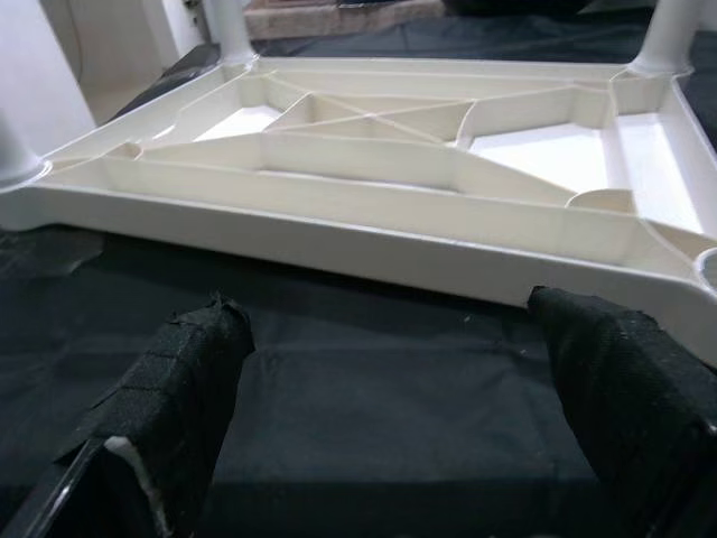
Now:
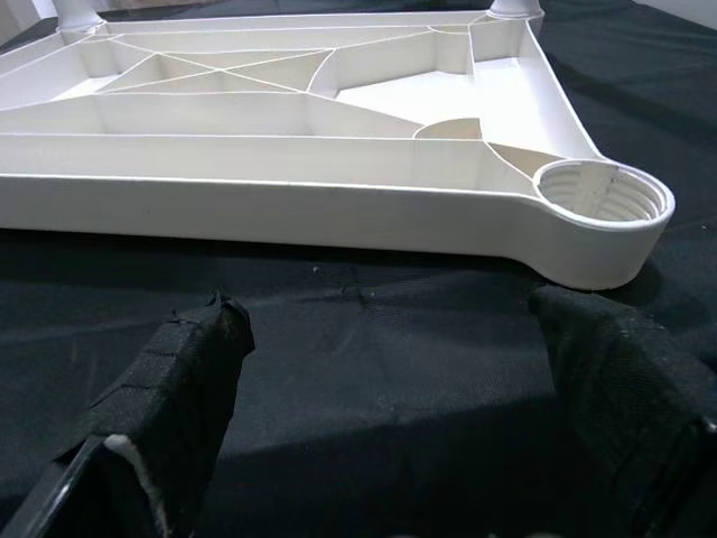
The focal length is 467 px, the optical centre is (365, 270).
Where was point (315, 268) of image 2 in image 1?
[466, 319]
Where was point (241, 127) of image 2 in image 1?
[387, 171]
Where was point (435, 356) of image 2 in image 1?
hidden
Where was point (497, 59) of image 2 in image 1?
[636, 115]
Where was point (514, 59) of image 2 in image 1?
[654, 116]
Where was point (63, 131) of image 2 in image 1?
[233, 162]
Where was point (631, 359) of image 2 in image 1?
on the gripper
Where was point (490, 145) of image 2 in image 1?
[646, 222]
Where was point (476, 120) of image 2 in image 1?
[629, 192]
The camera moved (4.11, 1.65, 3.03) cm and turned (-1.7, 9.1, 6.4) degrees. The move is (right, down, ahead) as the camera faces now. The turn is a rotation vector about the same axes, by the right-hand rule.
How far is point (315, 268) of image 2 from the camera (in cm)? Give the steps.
Match in image 1: (466, 319)
Lens distortion: small
Corrected for the turn = (466, 319) rotated by (1.7, -9.1, -6.4) degrees = (394, 297)
Parallax in x = 394 − 315 = 79 px
Pixels from centre = 394 − 365 = 29 px
Depth = (focal length × move right − pixels from centre × move ahead) / parallax = (467 × 4.11 − 29 × 3.03) / 79 = (1919.37 − 87.87) / 79 = 1831.5 / 79 = 23.2 cm
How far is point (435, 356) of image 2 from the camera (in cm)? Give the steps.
Match in image 1: hidden, so can't triangulate
Depth ≈ 17.8 cm
